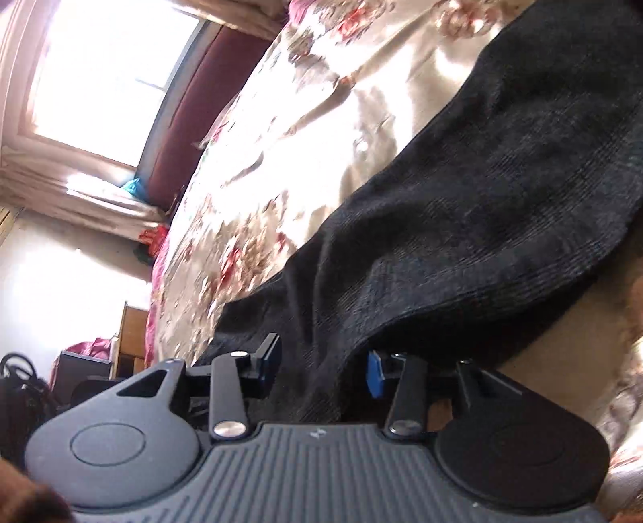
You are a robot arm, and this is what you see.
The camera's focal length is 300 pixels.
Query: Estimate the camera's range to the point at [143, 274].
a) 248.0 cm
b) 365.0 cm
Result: a) 248.0 cm
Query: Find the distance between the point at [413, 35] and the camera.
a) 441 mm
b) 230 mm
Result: b) 230 mm
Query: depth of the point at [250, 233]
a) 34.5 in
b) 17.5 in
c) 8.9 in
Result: b) 17.5 in
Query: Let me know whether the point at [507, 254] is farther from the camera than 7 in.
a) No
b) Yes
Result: a) No
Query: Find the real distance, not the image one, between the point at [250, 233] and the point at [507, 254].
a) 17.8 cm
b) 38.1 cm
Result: b) 38.1 cm
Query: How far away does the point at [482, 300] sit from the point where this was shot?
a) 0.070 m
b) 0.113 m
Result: b) 0.113 m
